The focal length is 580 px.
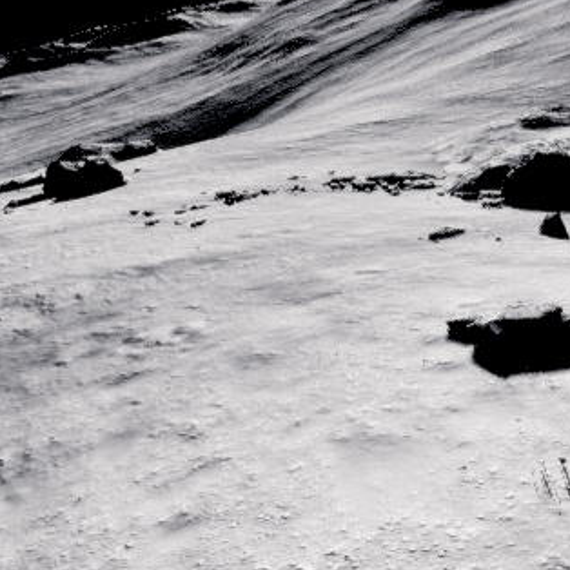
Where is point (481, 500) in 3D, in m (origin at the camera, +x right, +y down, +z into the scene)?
(1.90, 2.01, 5.76)

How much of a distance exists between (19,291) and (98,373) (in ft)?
29.0

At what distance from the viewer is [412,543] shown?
18.2 feet

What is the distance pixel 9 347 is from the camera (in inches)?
602

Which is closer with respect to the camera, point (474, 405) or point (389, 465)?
point (389, 465)

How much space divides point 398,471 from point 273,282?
887 centimetres

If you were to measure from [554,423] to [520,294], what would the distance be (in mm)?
4210

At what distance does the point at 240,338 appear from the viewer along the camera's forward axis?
478 inches

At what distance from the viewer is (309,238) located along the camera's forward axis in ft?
61.6

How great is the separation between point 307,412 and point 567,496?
3961 mm

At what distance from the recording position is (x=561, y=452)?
6.01m

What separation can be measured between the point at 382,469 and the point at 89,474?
4.68 metres

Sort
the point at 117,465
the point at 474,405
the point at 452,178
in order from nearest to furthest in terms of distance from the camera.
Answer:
the point at 474,405 < the point at 117,465 < the point at 452,178

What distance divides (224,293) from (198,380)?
453 centimetres

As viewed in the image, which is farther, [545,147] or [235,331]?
[545,147]

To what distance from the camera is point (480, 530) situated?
5.40 meters

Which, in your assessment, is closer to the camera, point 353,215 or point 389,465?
point 389,465

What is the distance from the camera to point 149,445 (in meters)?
9.38

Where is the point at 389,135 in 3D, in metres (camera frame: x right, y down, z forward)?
(8.53, -12.26, 45.47)

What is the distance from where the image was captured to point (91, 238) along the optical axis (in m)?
25.2

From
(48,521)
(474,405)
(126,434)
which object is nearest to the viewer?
(474,405)

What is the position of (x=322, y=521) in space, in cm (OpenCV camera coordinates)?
(40, 236, 626)

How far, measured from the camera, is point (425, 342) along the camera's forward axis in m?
9.70
